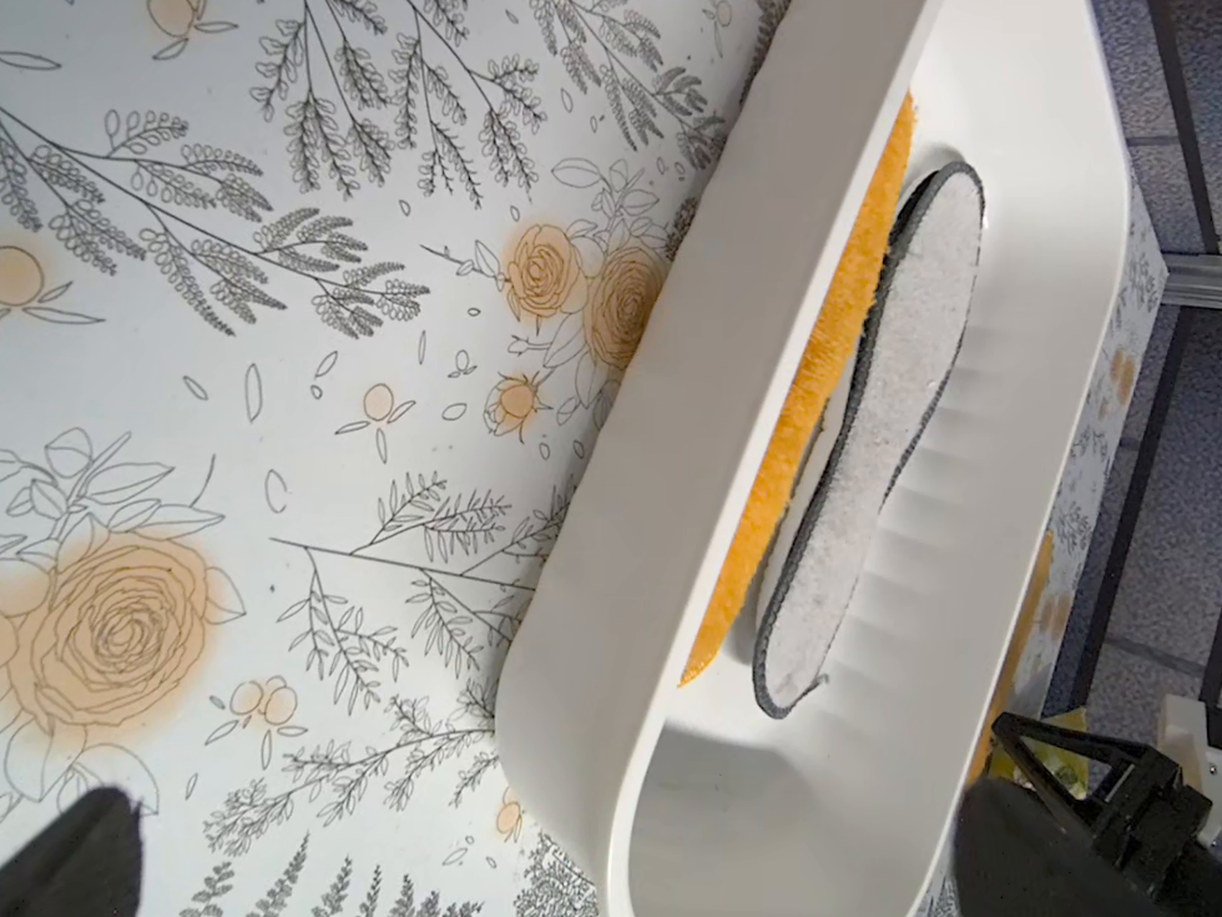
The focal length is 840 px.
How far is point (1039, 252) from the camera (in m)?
0.422
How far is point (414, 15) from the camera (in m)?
0.214
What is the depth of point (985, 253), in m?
0.435
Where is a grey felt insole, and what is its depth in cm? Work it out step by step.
Location: (902, 367)
Opposite edges: (782, 714), (966, 168)
Size in the image = sqrt((966 - 782)**2 + (714 - 168)**2) = 576 px
Real size ~ 25.1 cm
Distance from the camera = focal length * real size / size in the image = 840 * 25.1 / 576 = 36.6 cm
